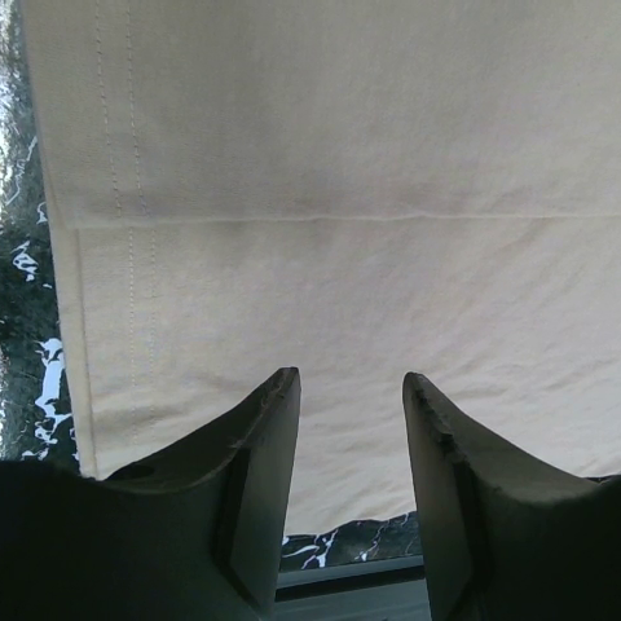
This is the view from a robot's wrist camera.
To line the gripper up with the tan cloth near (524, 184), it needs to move 2.6 inches right.
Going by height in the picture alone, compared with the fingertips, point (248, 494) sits lower.
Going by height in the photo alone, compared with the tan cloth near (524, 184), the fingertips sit lower.
